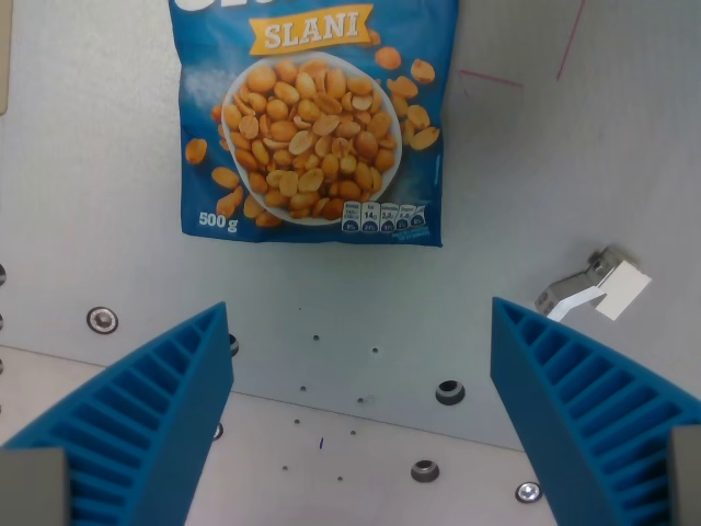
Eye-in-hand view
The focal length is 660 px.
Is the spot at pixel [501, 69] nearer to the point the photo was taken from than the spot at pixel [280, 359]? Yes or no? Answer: yes
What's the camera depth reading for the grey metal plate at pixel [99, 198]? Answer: approx. 39.8 cm
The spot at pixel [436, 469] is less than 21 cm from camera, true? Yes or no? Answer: no
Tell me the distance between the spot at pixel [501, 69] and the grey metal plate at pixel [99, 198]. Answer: approx. 24.5 cm
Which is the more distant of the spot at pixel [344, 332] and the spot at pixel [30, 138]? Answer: the spot at pixel [344, 332]
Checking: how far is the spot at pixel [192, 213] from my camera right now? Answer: approx. 38.9 cm
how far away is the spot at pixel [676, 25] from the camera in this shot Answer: approx. 35.6 cm
